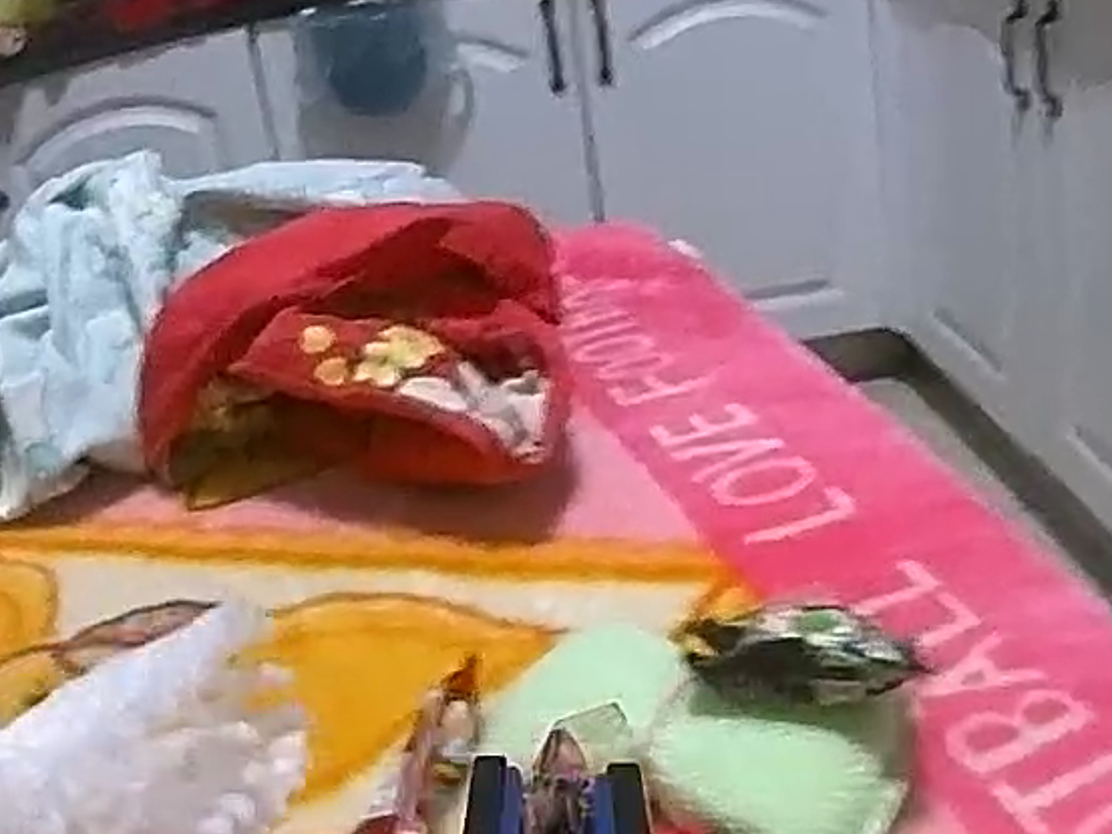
Is the red garment @ (389,334) narrow enough for the jaws at an opening of 0.05 m? (yes/no)
no
Keeping the camera still, which direction would the red garment @ (389,334) have to move to be centred left-to-right in the image? Answer left or right.
right
